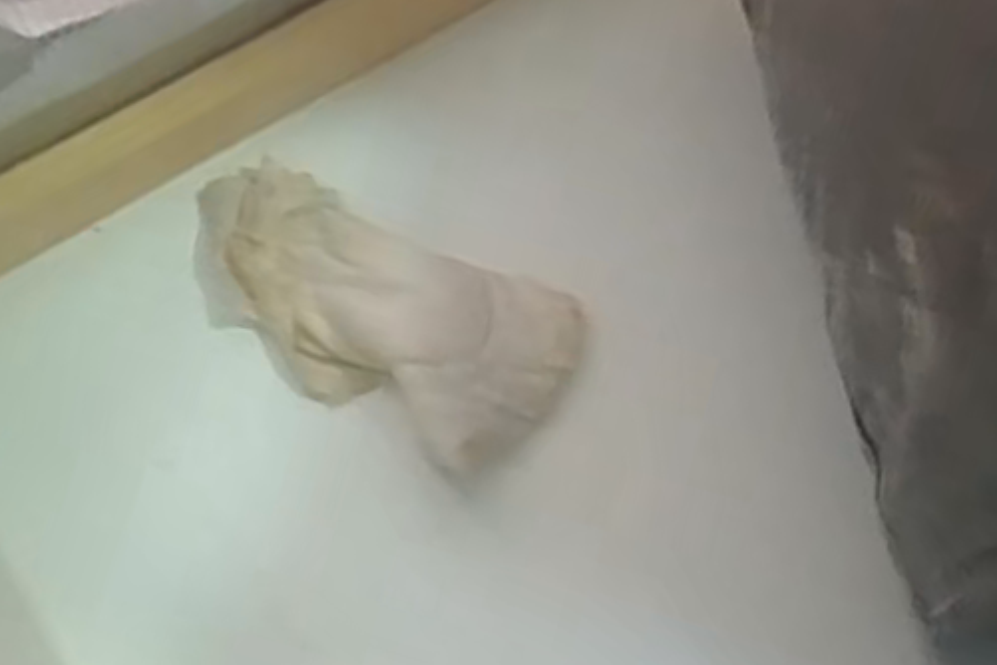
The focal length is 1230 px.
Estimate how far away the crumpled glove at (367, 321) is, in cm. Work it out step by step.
Endpoints: (198, 194), (579, 370)
Physical span ~ 20.9 cm
Span in the image = sqrt((579 - 198)**2 + (370 - 194)**2) = 420 px
Distance = focal length * physical span / span in the image = 1230 * 20.9 / 420 = 61.2 cm
